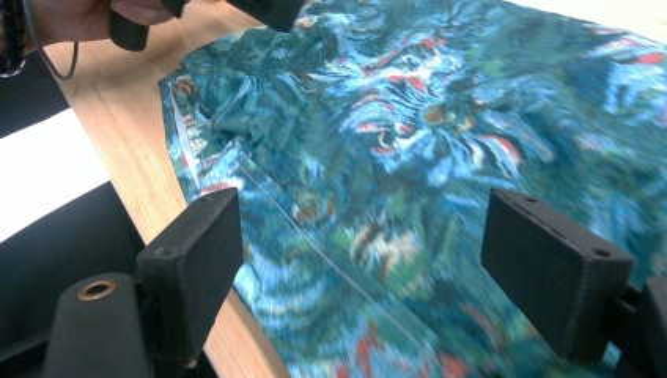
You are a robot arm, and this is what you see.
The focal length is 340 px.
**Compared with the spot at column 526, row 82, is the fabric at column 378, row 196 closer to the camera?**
Yep

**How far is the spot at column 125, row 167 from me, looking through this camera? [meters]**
0.204 meters

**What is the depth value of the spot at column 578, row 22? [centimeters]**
18.3 centimeters

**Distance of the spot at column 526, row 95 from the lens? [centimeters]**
16.1 centimeters

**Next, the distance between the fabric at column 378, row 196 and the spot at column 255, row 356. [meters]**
0.080 meters

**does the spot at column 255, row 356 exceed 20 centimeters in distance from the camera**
Nope

